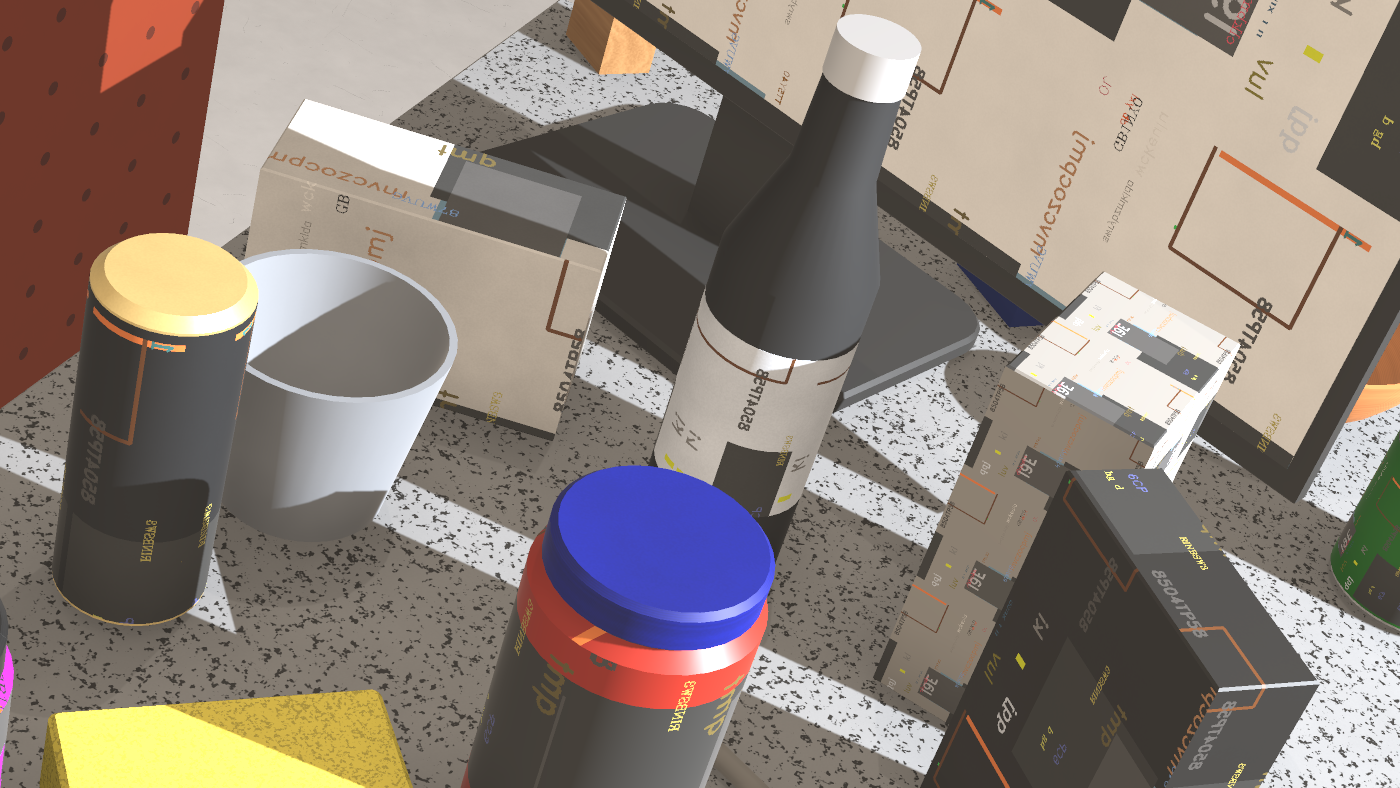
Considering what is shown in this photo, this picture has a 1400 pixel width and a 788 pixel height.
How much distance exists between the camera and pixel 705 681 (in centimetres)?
65.6

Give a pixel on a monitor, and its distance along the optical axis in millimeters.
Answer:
[1052,182], 920 millimeters

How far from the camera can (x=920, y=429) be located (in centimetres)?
100.3

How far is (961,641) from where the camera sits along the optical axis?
83.3 cm

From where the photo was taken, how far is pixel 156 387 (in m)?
0.716

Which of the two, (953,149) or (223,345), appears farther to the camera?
(953,149)

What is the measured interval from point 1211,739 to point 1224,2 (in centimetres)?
31.0

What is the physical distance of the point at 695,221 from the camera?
1073mm

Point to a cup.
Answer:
[331,349]

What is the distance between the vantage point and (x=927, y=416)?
1.013 m

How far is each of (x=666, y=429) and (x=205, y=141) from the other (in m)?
1.866

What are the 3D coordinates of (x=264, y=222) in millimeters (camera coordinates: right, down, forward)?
(-170, -67, 885)

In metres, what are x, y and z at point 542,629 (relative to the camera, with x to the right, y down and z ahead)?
(-0.046, 0.068, 0.658)

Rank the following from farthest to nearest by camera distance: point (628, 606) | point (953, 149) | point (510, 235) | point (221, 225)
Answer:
point (221, 225) > point (953, 149) > point (510, 235) > point (628, 606)

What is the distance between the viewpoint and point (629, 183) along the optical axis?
1.085 metres

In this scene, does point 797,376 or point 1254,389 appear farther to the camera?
point 1254,389

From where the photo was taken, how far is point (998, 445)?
2.592 ft

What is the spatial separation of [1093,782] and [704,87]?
23.10 inches

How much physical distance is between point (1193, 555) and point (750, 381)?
0.618 feet
